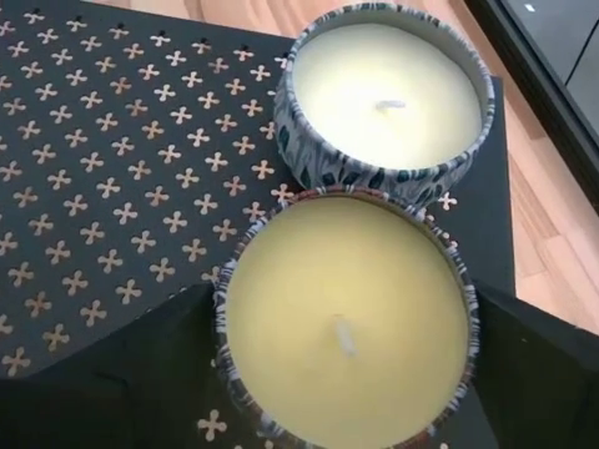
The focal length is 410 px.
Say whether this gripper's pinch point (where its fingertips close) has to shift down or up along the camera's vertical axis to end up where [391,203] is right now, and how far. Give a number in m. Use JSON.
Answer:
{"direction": "up", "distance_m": 0.024}

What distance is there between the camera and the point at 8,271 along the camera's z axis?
0.117m

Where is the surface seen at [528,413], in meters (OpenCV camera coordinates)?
(0.043, 0.035, 0.075)

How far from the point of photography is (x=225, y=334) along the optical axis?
0.083 m

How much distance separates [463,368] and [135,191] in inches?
4.21

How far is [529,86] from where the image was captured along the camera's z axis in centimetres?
33.9

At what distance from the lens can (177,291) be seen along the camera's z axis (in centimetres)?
12.0

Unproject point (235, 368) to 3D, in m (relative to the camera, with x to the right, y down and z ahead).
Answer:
(-0.013, 0.029, 0.081)

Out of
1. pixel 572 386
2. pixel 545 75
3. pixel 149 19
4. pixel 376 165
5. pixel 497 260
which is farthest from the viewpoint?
pixel 545 75

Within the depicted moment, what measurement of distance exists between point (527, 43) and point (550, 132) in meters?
0.082

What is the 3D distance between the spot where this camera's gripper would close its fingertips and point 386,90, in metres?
0.059

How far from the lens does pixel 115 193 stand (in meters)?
0.129

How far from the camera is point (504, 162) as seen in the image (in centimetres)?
14.9

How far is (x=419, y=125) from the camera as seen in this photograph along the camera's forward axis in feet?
0.357

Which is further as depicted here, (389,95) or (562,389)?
(389,95)

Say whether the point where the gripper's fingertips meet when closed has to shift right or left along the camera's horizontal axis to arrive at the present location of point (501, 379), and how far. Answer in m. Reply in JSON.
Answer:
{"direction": "right", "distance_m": 0.032}

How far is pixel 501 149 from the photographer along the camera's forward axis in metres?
0.151

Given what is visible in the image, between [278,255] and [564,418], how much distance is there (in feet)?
0.199

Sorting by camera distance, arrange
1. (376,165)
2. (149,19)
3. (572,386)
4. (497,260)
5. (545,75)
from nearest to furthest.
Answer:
(572,386) → (376,165) → (497,260) → (149,19) → (545,75)

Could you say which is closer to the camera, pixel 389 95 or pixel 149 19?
pixel 389 95

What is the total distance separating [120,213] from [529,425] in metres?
0.120

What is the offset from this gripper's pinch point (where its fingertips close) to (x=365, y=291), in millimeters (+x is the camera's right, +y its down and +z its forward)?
(5, -4, -17)

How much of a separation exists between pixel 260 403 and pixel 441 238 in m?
0.054

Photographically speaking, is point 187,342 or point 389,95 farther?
point 389,95

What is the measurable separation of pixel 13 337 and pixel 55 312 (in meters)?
0.012

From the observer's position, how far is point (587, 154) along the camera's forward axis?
307 mm

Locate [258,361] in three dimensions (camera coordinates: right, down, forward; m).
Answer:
(-0.008, 0.028, 0.083)
